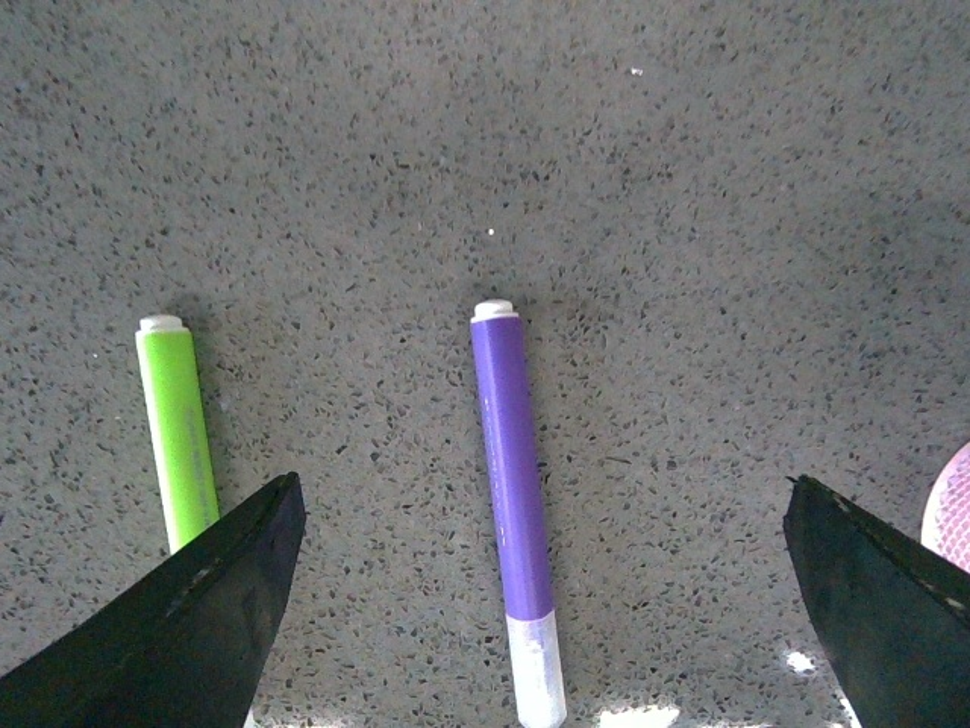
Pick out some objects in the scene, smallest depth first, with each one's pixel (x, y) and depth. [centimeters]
green marker: [164, 345]; 17.9 cm
purple marker: [496, 326]; 18.1 cm
pink round object: [946, 520]; 19.1 cm

